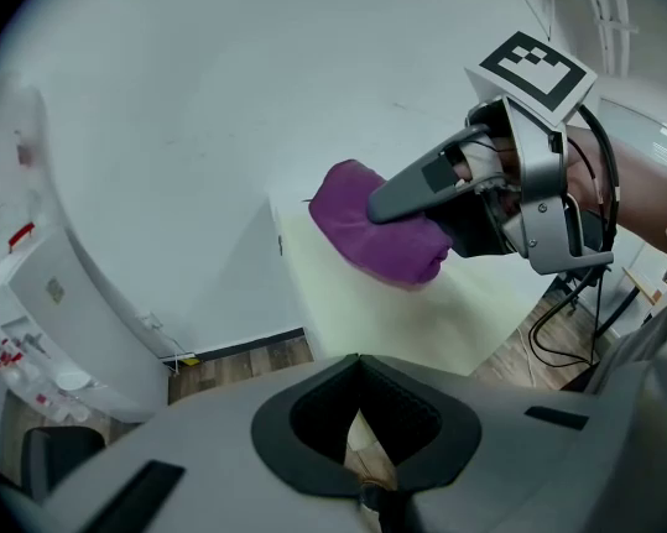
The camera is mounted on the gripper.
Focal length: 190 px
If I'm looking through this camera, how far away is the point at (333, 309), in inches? 5.7 in.
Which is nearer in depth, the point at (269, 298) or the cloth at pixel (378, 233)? The cloth at pixel (378, 233).
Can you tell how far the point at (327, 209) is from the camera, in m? 0.181 m.
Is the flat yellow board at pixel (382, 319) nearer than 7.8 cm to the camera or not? No.
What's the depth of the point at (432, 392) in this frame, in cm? 6.0 cm.
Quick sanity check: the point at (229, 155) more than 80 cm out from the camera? No.
